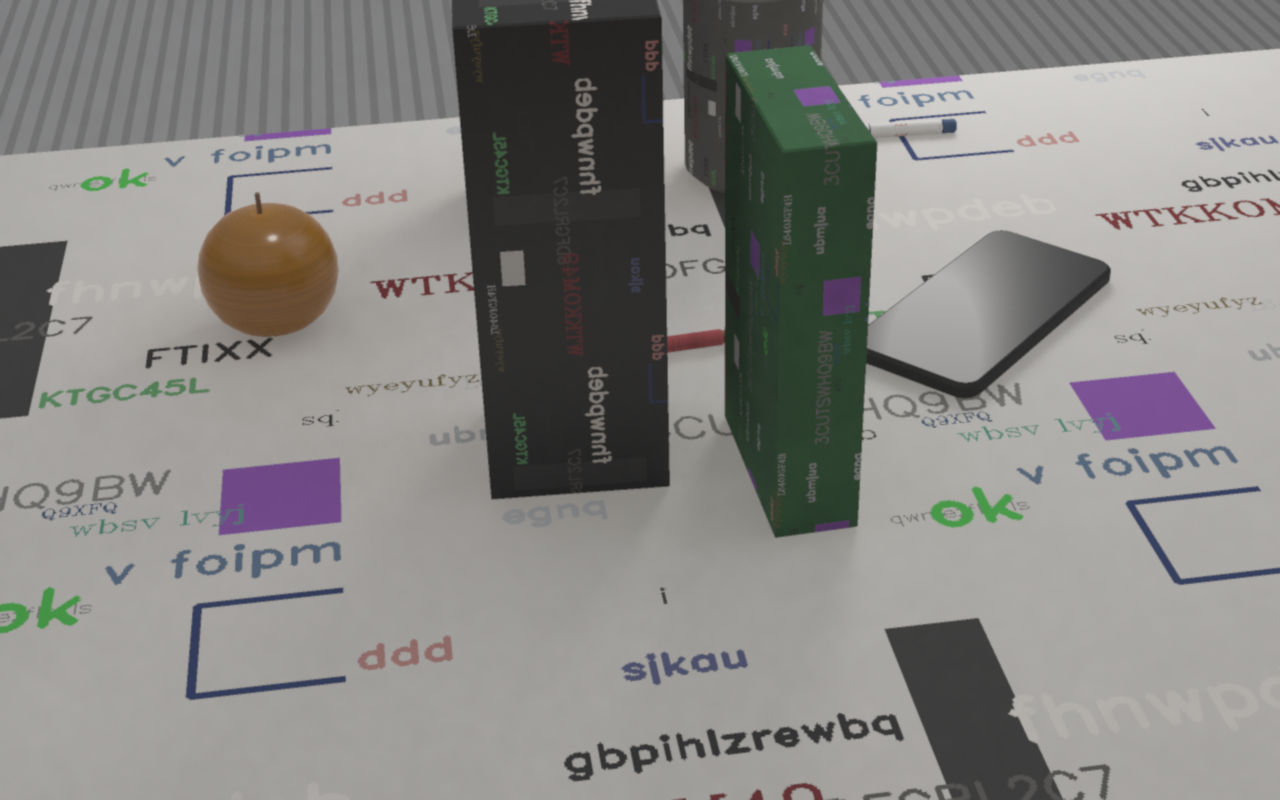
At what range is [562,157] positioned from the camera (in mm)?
697

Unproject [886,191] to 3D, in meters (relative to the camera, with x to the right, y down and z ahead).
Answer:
(0.133, -0.112, 1.007)

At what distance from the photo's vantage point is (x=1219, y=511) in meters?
0.763

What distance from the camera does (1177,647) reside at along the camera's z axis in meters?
0.694

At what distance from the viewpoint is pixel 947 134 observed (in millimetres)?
1064

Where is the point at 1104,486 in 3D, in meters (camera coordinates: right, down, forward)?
(0.194, 0.036, 0.779)

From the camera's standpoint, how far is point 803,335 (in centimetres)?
70.3

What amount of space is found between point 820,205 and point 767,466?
0.124 metres

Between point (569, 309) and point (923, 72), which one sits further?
point (923, 72)

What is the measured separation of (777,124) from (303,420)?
27.7 cm

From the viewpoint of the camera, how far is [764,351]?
2.394 ft

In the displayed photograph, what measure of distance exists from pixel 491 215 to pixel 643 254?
0.201 feet

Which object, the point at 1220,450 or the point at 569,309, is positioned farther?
the point at 1220,450

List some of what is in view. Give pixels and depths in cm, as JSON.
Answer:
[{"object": "box", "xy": [567, 240], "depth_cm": 71.6}]

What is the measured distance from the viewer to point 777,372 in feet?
2.334

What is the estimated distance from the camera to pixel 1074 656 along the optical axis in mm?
691

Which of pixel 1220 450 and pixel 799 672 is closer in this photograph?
pixel 799 672

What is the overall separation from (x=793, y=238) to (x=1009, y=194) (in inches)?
13.98
